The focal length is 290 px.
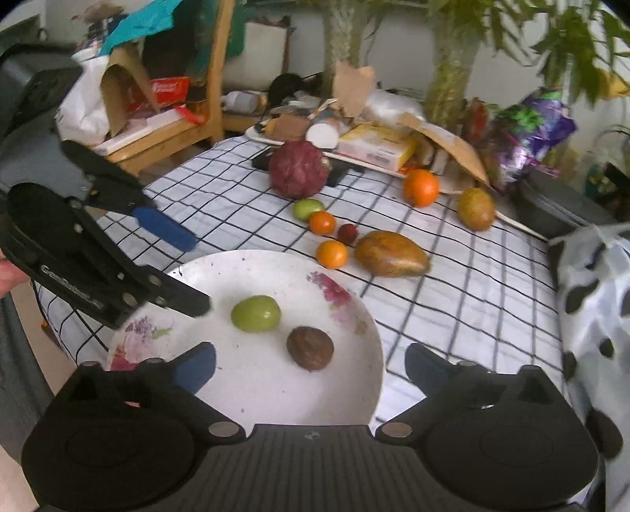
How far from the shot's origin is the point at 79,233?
0.109 meters

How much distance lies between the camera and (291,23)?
875 millimetres

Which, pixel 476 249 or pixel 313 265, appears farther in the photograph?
pixel 476 249

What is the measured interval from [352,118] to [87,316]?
496 millimetres

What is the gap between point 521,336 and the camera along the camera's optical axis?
0.783 feet

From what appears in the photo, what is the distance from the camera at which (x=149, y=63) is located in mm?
756

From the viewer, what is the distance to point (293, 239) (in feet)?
1.074

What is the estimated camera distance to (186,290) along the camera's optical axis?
163 millimetres

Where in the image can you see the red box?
[170,88]

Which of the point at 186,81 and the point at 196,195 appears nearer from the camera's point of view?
the point at 196,195

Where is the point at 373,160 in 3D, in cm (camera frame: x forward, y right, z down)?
(44.9, 10.2, -18.5)

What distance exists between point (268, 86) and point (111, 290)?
3.459 feet

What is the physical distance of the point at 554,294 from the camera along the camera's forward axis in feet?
0.904

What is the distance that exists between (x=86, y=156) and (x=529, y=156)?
55.6 cm

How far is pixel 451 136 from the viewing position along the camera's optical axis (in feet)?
1.369

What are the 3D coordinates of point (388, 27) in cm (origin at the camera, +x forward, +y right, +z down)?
(76.5, 28.0, -89.6)

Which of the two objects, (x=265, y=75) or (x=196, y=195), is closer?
(x=196, y=195)

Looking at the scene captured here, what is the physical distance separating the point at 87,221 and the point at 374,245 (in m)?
0.232
